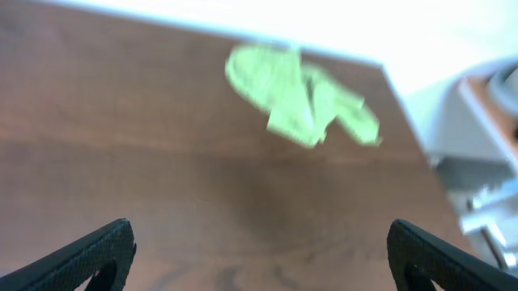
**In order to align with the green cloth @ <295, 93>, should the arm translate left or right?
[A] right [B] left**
[A]

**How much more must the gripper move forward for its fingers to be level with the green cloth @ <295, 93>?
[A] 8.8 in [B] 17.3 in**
[B]

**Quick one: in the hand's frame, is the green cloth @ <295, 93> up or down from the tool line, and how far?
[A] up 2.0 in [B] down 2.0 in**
[B]

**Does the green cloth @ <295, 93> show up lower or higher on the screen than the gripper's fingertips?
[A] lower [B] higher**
[B]

